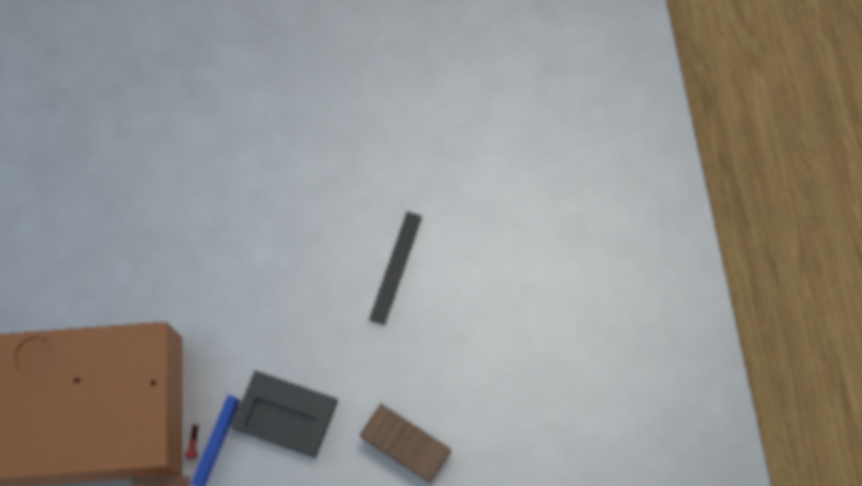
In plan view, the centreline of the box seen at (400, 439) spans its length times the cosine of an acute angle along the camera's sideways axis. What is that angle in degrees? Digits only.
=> 34
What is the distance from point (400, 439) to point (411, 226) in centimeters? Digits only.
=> 23.0
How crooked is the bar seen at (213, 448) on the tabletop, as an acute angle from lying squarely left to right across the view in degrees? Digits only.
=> 70
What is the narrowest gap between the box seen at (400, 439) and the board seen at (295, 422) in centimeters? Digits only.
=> 3.6
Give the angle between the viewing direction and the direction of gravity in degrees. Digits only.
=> 20
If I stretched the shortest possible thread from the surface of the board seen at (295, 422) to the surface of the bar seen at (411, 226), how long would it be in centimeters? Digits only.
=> 8.8
